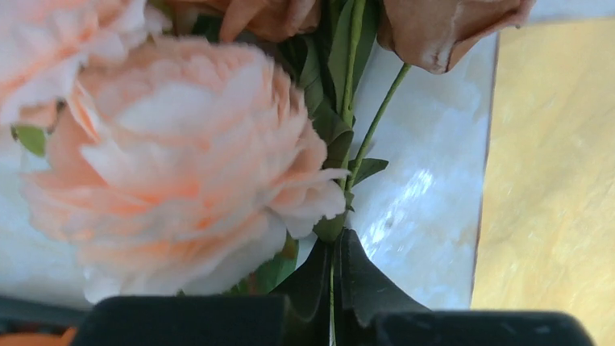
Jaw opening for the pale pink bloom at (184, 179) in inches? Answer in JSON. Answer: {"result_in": 2.7}
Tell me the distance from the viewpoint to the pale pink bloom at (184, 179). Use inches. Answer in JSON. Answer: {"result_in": 3.2}
